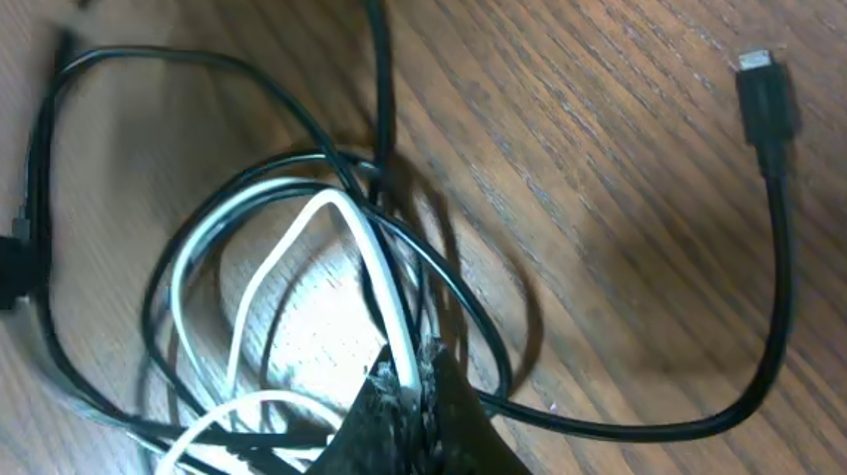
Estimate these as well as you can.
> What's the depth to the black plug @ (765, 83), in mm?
approximately 138 millimeters
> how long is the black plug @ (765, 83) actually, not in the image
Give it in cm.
approximately 3.8 centimeters
